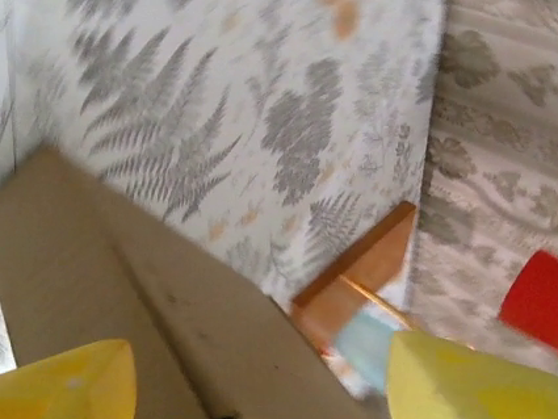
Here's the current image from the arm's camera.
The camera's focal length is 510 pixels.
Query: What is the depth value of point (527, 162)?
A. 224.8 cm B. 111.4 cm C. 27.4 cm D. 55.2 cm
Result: D. 55.2 cm
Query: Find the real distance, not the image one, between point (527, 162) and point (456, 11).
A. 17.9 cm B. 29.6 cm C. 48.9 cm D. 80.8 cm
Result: A. 17.9 cm
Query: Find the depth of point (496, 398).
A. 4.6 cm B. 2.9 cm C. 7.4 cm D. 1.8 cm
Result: C. 7.4 cm
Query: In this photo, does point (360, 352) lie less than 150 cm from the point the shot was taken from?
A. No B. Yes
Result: B. Yes
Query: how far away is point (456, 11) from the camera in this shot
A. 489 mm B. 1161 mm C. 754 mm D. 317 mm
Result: A. 489 mm
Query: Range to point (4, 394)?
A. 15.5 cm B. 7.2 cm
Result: B. 7.2 cm
